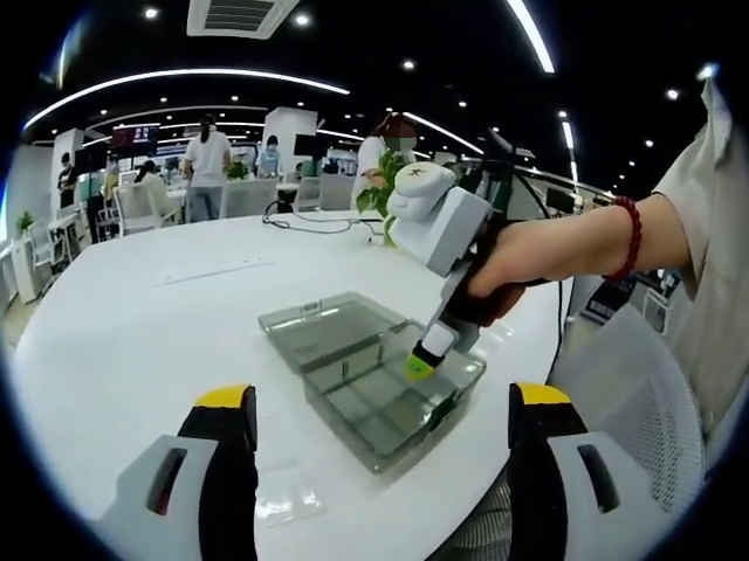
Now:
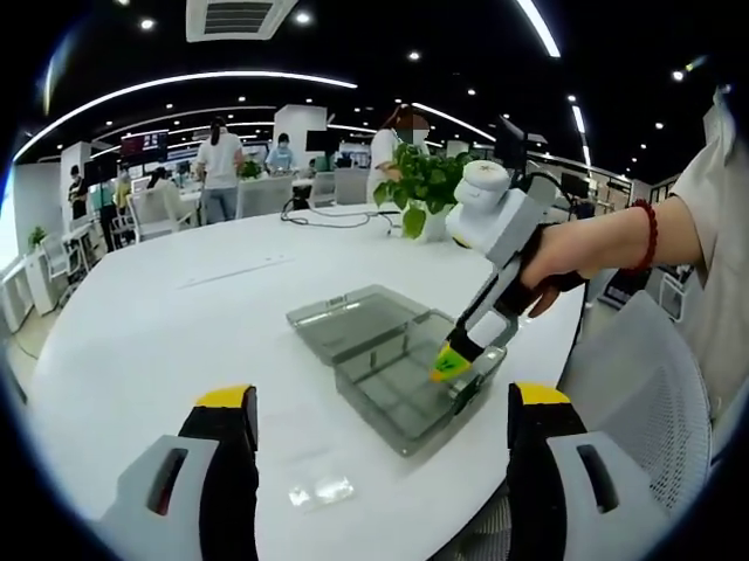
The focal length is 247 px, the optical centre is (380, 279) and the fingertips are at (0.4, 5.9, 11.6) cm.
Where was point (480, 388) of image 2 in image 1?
[457, 403]
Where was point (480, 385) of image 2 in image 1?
[457, 400]
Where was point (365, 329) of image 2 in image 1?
[339, 337]
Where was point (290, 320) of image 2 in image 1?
[262, 325]
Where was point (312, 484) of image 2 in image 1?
[279, 497]
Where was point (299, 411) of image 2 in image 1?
[268, 420]
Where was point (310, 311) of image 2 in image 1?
[284, 316]
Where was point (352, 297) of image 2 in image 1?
[327, 303]
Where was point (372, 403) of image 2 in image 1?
[341, 416]
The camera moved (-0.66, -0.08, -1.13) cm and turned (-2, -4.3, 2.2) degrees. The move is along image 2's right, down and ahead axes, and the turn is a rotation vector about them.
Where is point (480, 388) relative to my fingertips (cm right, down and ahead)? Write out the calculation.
Same point in image 1: (457, 403)
Lens distortion: too large to triangulate
Estimated depth ≈ 21.6 cm
Right of the camera ≈ 10.1 cm
Down from the camera ≈ 11.0 cm
Offset = (right, down, depth) - fingertips = (10.1, 11.0, 21.6) - (0.4, 5.9, 11.6) = (9.7, 5.1, 10.0) cm
Between the fingers? no
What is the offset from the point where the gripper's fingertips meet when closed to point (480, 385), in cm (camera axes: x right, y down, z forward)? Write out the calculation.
Same point in image 1: (457, 400)
Lens distortion: too large to triangulate
Estimated depth ≈ 21.2 cm
Right of the camera ≈ 9.8 cm
Down from the camera ≈ 10.4 cm
Offset = (right, down, depth) - fingertips = (9.8, 10.4, 21.2) - (0.4, 5.9, 11.6) = (9.4, 4.5, 9.6) cm
Between the fingers? no
